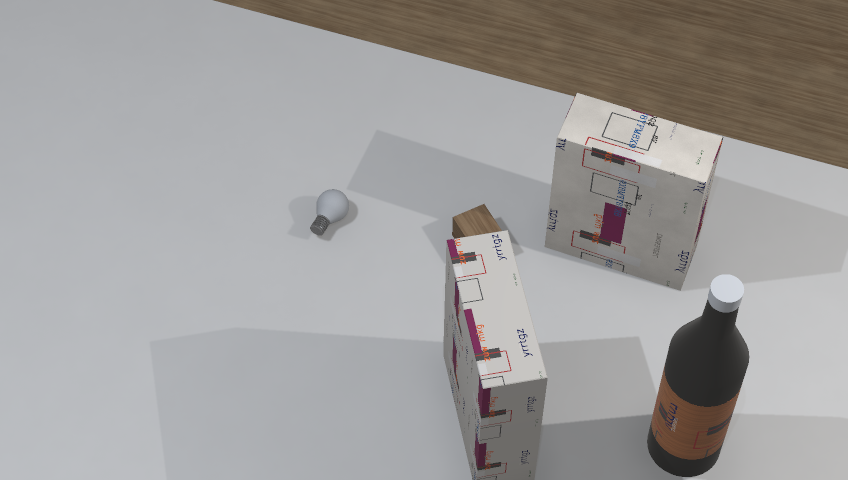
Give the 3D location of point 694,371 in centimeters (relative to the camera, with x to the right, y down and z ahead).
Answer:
(25.3, 12.3, 161.2)

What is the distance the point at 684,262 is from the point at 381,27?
154.1 cm

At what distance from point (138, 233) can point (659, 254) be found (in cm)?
58.0

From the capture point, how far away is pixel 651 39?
3.274 meters

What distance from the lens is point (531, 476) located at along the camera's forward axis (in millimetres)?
1749

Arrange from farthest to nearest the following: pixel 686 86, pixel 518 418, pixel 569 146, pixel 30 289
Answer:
pixel 686 86
pixel 30 289
pixel 569 146
pixel 518 418

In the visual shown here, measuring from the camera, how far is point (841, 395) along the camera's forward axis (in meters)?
1.825

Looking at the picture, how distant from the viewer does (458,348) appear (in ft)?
5.608

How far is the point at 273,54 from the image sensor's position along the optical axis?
6.838ft

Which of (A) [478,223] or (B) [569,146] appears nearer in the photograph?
(B) [569,146]

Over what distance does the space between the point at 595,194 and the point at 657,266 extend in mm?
123

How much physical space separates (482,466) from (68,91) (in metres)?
0.713

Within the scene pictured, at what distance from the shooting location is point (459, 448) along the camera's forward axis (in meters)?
1.788

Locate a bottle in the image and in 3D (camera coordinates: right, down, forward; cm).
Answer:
[700,385], at (25.9, 13.6, 161.7)

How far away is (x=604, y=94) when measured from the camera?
3.198 metres

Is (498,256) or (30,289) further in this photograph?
(30,289)

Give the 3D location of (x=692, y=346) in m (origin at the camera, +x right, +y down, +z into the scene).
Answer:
(0.250, 0.099, 1.605)

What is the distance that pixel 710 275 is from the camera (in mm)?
1909
